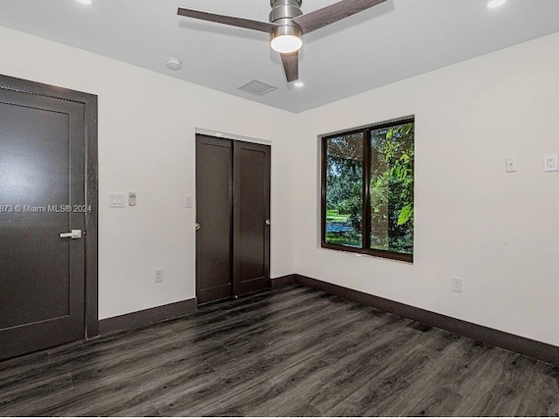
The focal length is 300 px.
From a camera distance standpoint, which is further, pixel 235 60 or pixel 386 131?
pixel 386 131

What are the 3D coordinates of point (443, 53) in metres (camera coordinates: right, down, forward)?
(1.52, -1.44, 2.71)

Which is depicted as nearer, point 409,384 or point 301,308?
point 409,384

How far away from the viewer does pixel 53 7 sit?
84.8 inches

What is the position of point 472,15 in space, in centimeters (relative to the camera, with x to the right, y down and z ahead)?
(142, -143, 215)

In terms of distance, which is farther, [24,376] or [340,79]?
[340,79]

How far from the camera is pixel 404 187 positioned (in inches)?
135

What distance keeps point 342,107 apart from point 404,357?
2.99 meters

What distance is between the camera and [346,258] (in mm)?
3935

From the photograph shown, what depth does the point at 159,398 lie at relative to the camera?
6.39 feet

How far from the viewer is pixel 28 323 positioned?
2.53m

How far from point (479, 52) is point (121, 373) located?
13.3 feet

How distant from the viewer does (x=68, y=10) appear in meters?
2.18

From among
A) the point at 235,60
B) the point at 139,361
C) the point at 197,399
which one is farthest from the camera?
the point at 235,60

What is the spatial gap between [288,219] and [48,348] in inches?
122

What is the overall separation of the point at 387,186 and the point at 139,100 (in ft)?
9.72

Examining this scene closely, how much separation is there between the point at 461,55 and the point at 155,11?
8.74 ft

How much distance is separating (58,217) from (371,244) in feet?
11.1

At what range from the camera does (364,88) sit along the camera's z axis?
11.7 ft

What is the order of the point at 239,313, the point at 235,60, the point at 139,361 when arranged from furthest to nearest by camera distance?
the point at 239,313
the point at 235,60
the point at 139,361

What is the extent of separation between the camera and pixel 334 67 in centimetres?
302

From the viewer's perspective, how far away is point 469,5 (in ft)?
6.70

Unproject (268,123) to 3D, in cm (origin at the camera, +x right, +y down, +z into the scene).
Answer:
(-15, -124, 425)
